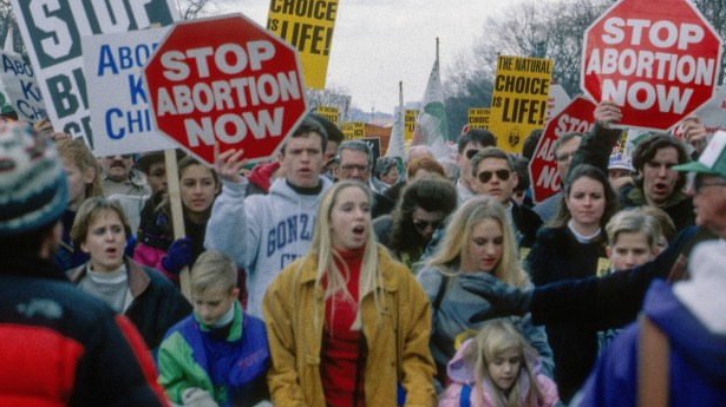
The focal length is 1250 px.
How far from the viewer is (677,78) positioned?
7.27 meters

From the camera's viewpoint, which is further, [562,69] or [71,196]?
[562,69]

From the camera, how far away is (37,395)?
2561 mm

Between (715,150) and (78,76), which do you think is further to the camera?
(78,76)

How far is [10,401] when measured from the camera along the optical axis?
2.55 m

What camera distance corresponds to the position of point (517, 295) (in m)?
4.43

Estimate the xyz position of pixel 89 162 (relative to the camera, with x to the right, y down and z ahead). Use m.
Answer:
(-1.56, -0.24, 7.12)

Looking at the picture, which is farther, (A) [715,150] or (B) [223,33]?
(B) [223,33]

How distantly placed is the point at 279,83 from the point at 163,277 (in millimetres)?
1258

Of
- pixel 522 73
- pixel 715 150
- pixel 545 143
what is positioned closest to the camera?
pixel 715 150

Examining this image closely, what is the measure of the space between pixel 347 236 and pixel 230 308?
2.04 feet

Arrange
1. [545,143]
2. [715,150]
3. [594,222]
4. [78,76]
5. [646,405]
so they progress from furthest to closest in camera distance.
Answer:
[545,143], [78,76], [594,222], [715,150], [646,405]

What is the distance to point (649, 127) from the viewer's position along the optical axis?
7160 mm

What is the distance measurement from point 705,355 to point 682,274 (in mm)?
1490

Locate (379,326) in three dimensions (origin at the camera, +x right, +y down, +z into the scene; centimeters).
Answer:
(7, 51, 518)

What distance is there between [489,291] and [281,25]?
7.31 metres

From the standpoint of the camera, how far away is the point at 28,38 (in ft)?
26.9

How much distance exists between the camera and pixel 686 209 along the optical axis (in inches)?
291

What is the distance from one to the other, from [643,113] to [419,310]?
2552 millimetres

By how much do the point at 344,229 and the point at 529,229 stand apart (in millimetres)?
2885

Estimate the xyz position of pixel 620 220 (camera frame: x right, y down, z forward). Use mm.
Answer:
(1233, 79, 5976)

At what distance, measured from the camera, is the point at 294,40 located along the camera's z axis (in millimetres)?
11353

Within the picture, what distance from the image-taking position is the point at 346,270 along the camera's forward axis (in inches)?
211
